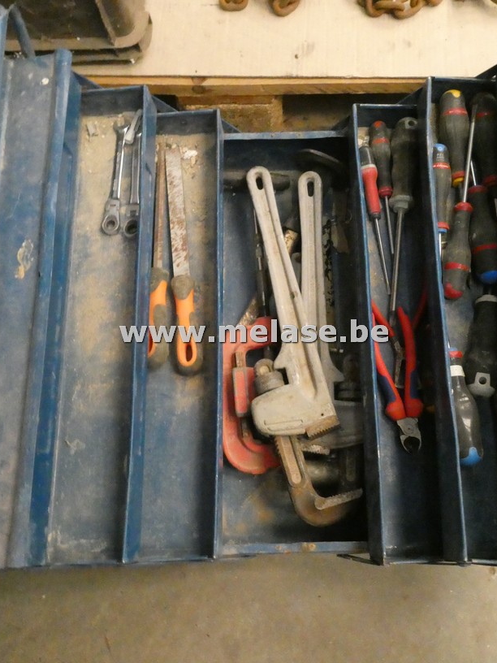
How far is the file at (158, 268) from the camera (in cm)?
78.0
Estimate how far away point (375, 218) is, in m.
0.76
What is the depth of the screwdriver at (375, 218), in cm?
77.0
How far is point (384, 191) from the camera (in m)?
0.77
